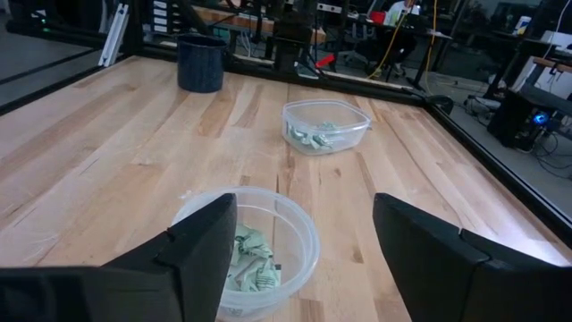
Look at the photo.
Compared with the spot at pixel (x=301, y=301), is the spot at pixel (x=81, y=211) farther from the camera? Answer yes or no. yes
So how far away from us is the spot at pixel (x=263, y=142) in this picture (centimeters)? Roughly 43.6cm.
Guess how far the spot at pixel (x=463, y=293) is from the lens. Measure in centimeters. Close to 6.4cm.
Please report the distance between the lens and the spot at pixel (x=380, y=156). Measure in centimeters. The depth is 46.6cm.
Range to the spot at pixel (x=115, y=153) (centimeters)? It's 34.8cm away.
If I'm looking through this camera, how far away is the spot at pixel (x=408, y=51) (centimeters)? The camera is 362.3cm from the spot at pixel (x=408, y=51).
